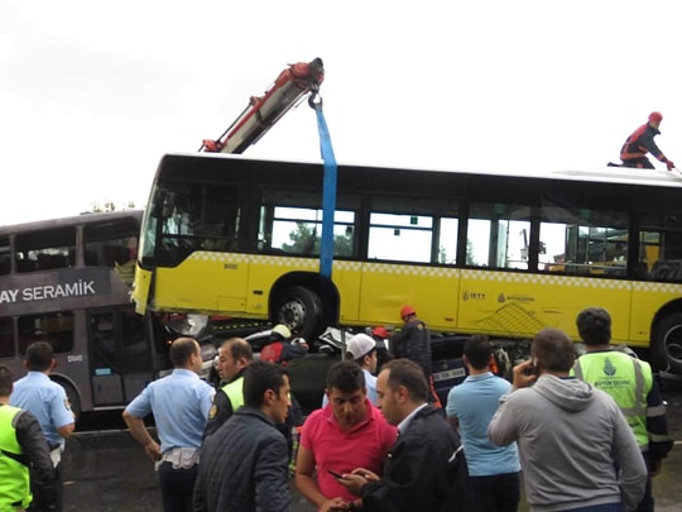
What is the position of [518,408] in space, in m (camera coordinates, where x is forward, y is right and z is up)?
(3.73, 0.83, -0.72)

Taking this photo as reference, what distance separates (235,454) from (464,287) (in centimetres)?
911

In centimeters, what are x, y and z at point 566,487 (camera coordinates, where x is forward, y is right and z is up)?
(363, 103, -106)

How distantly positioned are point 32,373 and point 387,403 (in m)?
3.22

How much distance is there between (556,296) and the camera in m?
12.2

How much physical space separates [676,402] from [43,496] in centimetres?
1023

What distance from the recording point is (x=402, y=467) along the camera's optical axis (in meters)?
3.26

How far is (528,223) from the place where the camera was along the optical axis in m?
12.4

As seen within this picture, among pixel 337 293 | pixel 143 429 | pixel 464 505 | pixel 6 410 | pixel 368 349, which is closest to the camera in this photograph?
pixel 464 505

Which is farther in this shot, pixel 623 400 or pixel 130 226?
pixel 130 226

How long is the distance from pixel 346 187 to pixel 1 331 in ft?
22.7

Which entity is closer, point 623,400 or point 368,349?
point 623,400

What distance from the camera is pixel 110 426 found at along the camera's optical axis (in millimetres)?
14537

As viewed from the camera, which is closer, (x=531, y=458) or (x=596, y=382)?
(x=531, y=458)

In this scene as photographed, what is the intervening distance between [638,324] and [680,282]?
94cm

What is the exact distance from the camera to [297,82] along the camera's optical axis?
14.4 meters

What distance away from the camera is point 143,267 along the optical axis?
477 inches

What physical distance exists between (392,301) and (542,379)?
27.3ft

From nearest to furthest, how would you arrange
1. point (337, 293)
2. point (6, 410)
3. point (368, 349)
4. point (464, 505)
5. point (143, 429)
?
point (464, 505), point (6, 410), point (143, 429), point (368, 349), point (337, 293)

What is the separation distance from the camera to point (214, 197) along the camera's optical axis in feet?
40.0

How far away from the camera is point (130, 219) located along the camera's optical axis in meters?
13.7

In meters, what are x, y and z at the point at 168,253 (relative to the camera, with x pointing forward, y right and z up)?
(12.11, -2.70, 0.04)

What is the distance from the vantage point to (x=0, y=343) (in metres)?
13.9
